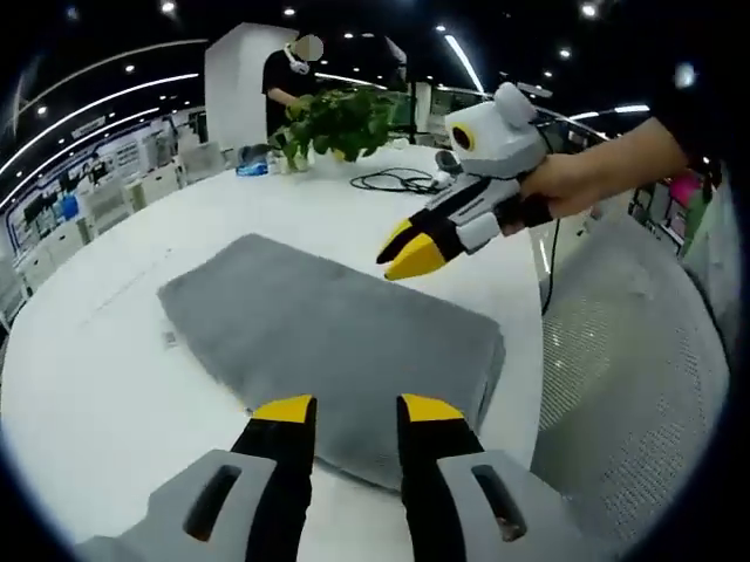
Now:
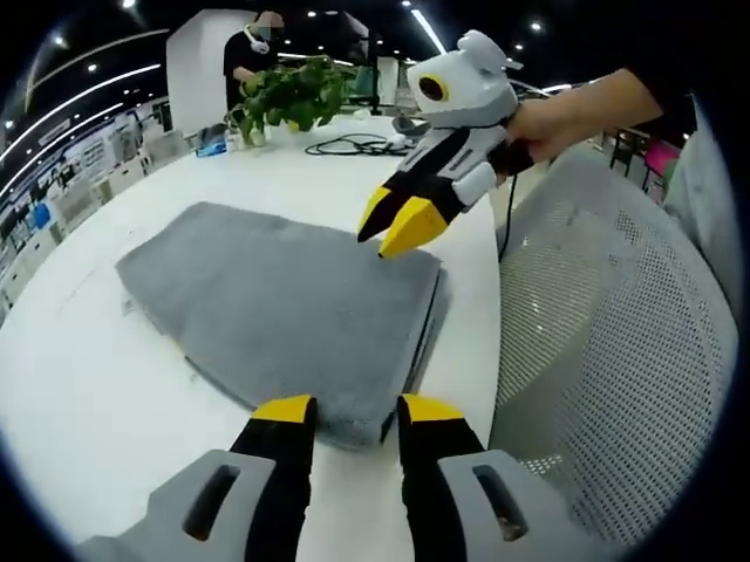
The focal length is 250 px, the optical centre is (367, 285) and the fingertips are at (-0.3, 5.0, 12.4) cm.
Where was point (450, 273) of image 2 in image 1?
[505, 337]
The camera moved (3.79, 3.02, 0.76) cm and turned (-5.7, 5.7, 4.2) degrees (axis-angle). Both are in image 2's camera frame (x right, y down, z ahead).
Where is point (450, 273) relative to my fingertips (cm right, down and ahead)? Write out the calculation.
In image 1: (505, 337)
Lens distortion: too large to triangulate
Depth by eye ≈ 24.3 cm
Right of the camera ≈ 8.4 cm
Down from the camera ≈ -1.2 cm
Offset = (right, down, depth) - fingertips = (8.4, -1.2, 24.3) - (-0.3, 5.0, 12.4) = (8.7, -6.2, 11.9) cm
Would closing now pinch that exact spot? no
